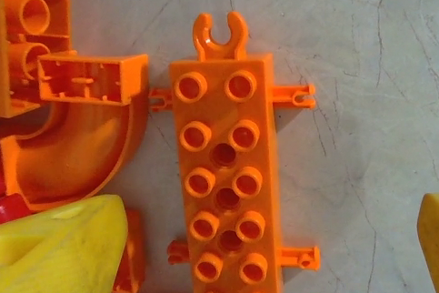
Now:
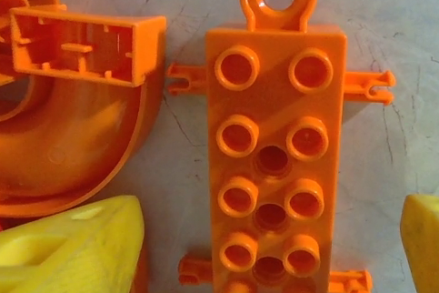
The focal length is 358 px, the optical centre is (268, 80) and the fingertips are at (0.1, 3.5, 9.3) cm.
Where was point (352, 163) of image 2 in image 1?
[295, 157]
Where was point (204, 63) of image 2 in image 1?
[170, 85]
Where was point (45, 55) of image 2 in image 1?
[61, 87]
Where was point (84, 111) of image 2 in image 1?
[90, 126]
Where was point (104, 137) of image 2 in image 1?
[104, 146]
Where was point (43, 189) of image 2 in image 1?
[62, 190]
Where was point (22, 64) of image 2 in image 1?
[45, 94]
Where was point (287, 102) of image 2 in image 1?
[228, 110]
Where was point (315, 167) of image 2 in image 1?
[254, 157]
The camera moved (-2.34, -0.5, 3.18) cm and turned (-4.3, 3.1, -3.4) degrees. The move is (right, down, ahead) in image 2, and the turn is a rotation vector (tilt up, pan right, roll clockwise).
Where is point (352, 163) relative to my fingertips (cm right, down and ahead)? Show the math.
Match in image 1: (295, 157)
Lens distortion: small
Without the rotation = (295, 157) rotated by (4.3, -3.1, 3.4) degrees = (272, 130)
Parallax in x = 272 − 352 = -80 px
Pixels from centre = 272 − 268 = 4 px
Depth = (focal length × move right − pixels from centre × move ahead) ÷ parallax = (358 × (-2.34) − 4 × 3.18) ÷ (-80) = (-837.72 − 12.72) ÷ (-80) = -850.44 ÷ (-80) = 10.6 cm
Right of the camera = (x − centre x) × depth ÷ focal length = (352 − 268) × 10.6 ÷ 358 = 2.5 cm
Down from the camera = (y − centre y) × depth ÷ focal length = (163 − 80) × 10.6 ÷ 358 = 2.5 cm
From the fingertips = (right, down, depth) − fingertips = (2.5, 2.5, 10.6) − (0.1, 3.5, 9.3) = (2.4, -1.0, 1.3) cm
Between the fingers? no
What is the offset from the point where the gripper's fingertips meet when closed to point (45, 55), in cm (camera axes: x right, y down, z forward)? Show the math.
Match in image 1: (61, 87)
Lens distortion: small
Without the rotation = (61, 87) rotated by (4.3, -3.1, 3.4) degrees = (34, 47)
Parallax in x = 34 − 45 = -11 px
Pixels from centre = 34 − 268 = -234 px
Depth = (focal length × move right − pixels from centre × move ahead) ÷ parallax = (358 × (-2.34) − (-234) × 3.18) ÷ (-11) = (-837.72 − (-744.12)) ÷ (-11) = -93.6 ÷ (-11) = 8.5 cm
Right of the camera = (x − centre x) × depth ÷ focal length = (45 − 268) × 8.5 ÷ 358 = -5.3 cm
Down from the camera = (y − centre y) × depth ÷ focal length = (55 − 80) × 8.5 ÷ 358 = -0.6 cm
From the fingertips = (right, down, depth) − fingertips = (-5.3, -0.6, 8.5) − (0.1, 3.5, 9.3) = (-5.4, -4.1, -0.8) cm
Between the fingers? no
